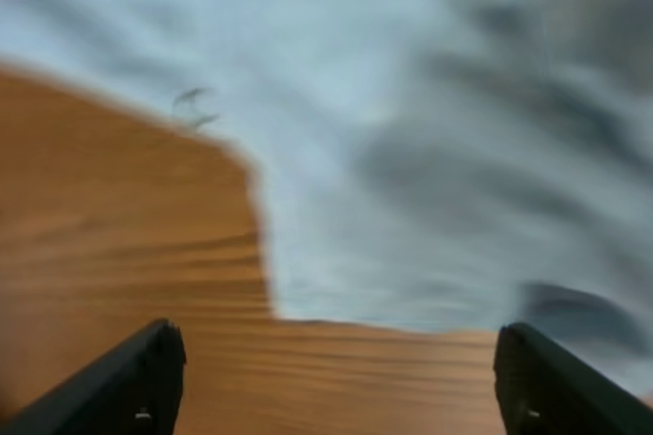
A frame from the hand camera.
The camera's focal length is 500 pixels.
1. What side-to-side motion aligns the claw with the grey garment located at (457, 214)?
1.7 in to the right
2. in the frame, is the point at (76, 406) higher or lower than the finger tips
lower
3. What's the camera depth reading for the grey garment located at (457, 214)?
7.4 in
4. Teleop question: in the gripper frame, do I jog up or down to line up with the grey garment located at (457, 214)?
down
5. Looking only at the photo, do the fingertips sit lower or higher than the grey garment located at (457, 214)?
lower
